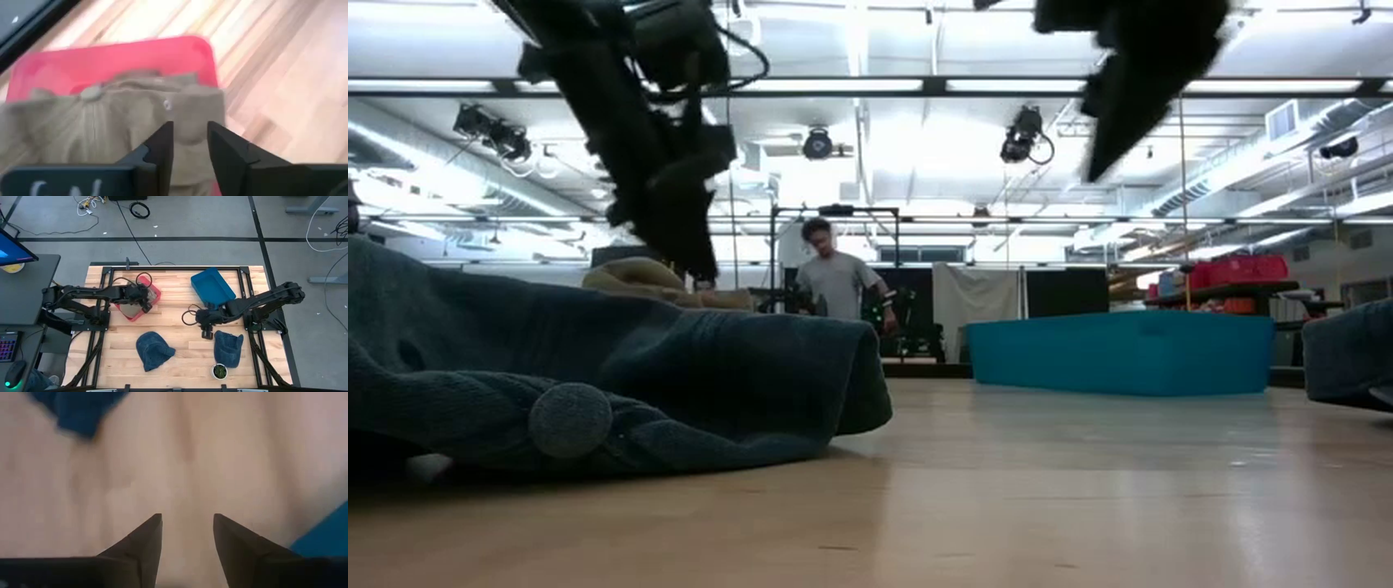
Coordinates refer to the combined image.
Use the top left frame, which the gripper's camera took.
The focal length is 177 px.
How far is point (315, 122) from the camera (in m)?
0.204
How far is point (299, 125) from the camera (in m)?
0.204
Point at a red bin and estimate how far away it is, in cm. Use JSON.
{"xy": [113, 54], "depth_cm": 23.9}
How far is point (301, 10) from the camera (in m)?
0.243
